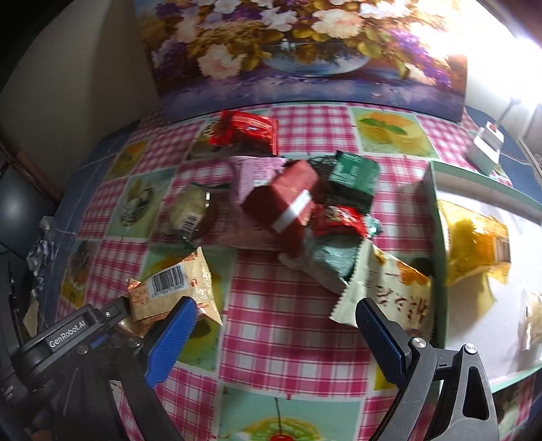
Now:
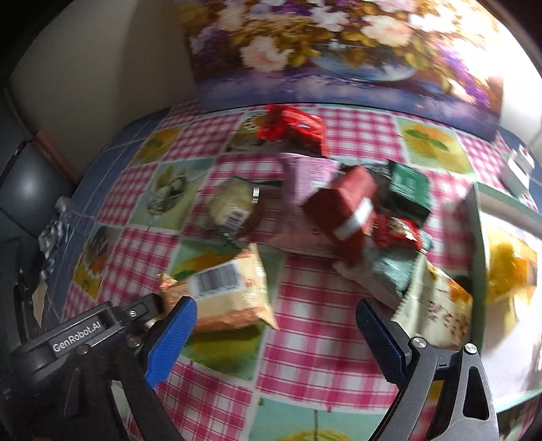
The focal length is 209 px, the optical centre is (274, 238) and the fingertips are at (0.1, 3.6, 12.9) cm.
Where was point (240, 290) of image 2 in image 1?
[185, 289]
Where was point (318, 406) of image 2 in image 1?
[278, 394]
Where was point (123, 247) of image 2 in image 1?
[102, 258]
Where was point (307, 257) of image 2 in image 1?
[255, 252]
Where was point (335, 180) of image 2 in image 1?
[276, 177]
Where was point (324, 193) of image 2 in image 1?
[259, 190]
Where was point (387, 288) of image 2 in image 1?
[330, 275]
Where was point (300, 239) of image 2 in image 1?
[244, 236]
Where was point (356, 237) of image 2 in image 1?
[292, 228]
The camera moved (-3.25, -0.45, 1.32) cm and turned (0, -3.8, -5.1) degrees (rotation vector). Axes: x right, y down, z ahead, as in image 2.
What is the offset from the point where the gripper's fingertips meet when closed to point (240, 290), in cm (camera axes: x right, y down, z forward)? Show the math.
Match in image 1: (185, 289)
Lens distortion: too large to triangulate
Depth ≈ 13.6 cm
Right of the camera = (x - centre x) × depth / focal length = (240 - 274) × 13.6 / 209 = -2.2 cm
Down from the camera = (y - centre y) × depth / focal length = (290 - 238) × 13.6 / 209 = 3.4 cm
Offset = (right, down, depth) - fingertips = (-2.2, 3.4, 13.6) - (0.1, 3.6, 12.9) = (-2.3, -0.2, 0.7) cm
If I closed now, would that point be between the fingertips? maybe
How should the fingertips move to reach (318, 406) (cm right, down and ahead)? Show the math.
Match in image 1: (278, 394)
Lens distortion: too large to triangulate
Depth ≈ 11.7 cm
Right of the camera ≈ 3.3 cm
Down from the camera ≈ 12.6 cm
Offset = (right, down, depth) - fingertips = (3.3, 12.6, 11.7) - (0.1, 3.6, 12.9) = (3.2, 9.0, -1.2) cm
If I closed now, would that point be between the fingertips? no
